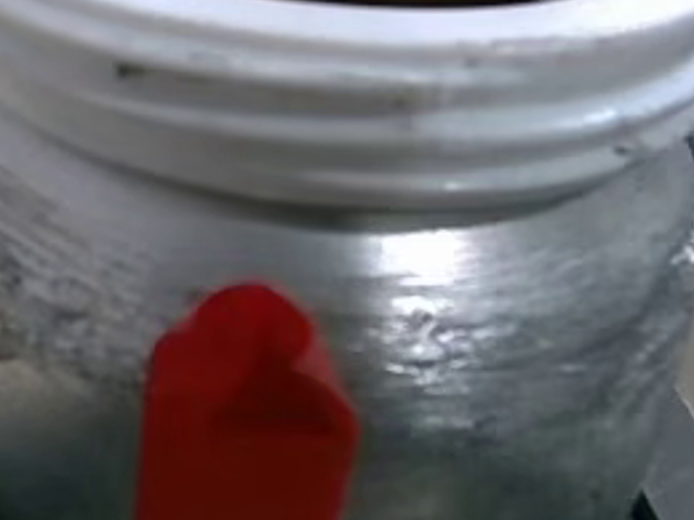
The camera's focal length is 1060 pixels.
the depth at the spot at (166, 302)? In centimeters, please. 5.4
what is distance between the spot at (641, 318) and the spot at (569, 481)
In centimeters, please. 1.0
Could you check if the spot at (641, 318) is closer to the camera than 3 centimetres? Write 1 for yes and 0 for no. 0
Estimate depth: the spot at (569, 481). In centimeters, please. 6.1
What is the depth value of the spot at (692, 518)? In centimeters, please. 6.8
